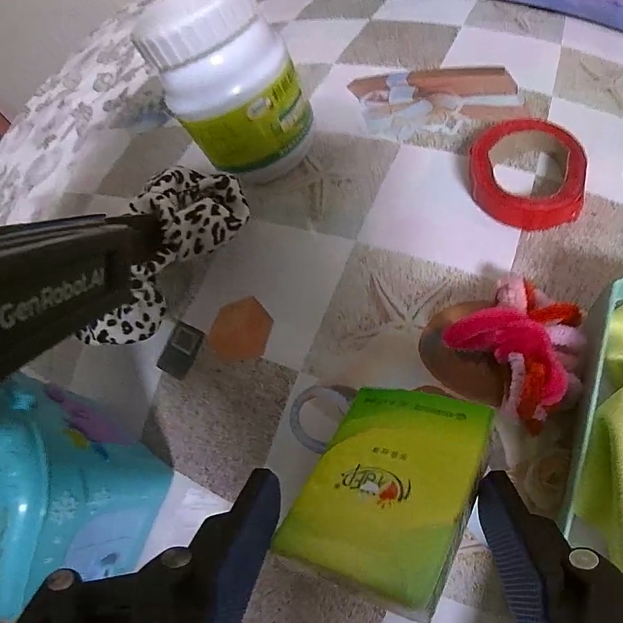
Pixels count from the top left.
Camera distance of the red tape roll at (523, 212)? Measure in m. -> The red tape roll at (523, 212) sits 0.153 metres from the camera.
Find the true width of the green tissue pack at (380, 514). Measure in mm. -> In reality, the green tissue pack at (380, 514) is 42 millimetres wide.
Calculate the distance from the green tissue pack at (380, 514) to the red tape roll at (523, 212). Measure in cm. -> In the real scene, the green tissue pack at (380, 514) and the red tape roll at (523, 212) are separated by 12.7 centimetres, point to point.
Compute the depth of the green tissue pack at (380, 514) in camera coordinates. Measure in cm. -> The green tissue pack at (380, 514) has a depth from the camera of 10.2 centimetres.
